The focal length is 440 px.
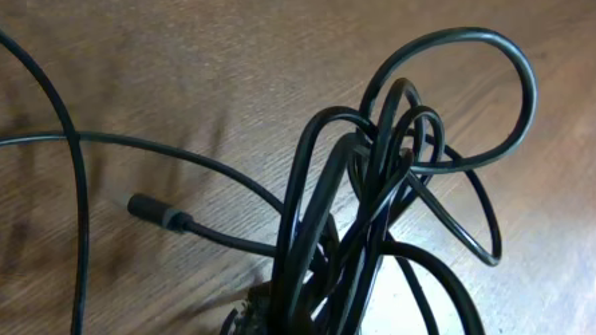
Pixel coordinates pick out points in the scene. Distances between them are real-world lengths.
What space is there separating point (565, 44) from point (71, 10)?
426mm

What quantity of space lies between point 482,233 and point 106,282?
259mm

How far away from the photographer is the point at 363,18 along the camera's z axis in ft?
0.855

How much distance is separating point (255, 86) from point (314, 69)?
3.9cm

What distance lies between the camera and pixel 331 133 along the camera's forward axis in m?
0.240

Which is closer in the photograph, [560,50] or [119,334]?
[119,334]

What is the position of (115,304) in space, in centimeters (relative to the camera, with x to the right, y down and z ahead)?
(-7.3, 5.5, 17.0)

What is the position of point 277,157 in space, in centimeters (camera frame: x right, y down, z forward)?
(-1.0, -0.5, 22.0)

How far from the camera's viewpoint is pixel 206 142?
197 millimetres

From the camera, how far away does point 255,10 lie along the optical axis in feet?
0.710

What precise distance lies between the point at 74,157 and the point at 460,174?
24.6cm

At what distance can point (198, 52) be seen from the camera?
7.78 inches

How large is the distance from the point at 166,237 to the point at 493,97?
0.887 feet

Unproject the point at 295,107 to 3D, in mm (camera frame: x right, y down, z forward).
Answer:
(-2, -31, 228)

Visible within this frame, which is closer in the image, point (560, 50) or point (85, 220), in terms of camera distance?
point (85, 220)

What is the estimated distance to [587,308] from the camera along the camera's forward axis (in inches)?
16.25

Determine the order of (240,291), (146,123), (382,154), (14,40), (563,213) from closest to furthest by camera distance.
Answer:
(382,154), (14,40), (146,123), (240,291), (563,213)

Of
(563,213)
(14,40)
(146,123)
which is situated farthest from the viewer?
(563,213)

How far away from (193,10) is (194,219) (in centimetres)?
9.5

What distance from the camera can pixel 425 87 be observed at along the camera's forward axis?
0.290m

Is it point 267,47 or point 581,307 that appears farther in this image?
point 581,307

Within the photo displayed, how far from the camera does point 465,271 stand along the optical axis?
0.305 metres

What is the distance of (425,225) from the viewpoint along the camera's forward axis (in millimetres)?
283
